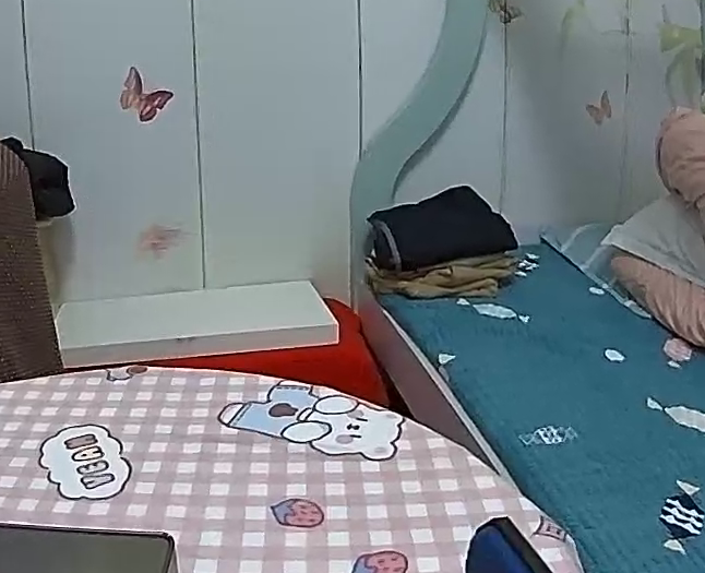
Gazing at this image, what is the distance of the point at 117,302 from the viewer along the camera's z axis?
156.8 cm

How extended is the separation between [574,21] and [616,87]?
0.221m

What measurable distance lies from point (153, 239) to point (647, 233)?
1.180 metres

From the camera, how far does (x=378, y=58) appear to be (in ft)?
5.197

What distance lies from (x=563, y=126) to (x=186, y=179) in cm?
101.3

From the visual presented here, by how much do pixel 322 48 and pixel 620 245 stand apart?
0.832m

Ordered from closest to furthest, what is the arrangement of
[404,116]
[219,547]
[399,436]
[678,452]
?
1. [219,547]
2. [399,436]
3. [678,452]
4. [404,116]

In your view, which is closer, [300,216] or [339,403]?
[339,403]

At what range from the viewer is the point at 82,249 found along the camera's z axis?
1.546 meters

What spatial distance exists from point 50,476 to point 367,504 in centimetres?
21.0

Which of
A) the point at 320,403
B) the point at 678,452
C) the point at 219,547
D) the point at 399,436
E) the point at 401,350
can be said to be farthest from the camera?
the point at 401,350

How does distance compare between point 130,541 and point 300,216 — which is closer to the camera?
point 130,541

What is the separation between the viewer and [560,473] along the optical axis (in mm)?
901

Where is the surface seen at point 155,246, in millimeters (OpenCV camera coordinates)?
(-476, -102, 1593)

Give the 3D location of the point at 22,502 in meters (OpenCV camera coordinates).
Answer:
(-0.205, 0.137, 0.373)

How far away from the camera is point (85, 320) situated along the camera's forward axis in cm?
146.9

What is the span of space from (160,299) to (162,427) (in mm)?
1166

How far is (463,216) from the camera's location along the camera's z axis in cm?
152.5

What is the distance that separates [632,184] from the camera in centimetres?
184.9

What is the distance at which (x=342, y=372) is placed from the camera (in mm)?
1440

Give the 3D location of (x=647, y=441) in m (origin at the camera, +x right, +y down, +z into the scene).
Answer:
(0.474, 0.226, 0.969)

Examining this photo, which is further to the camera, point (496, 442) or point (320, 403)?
point (496, 442)

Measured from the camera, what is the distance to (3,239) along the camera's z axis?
40.35 inches
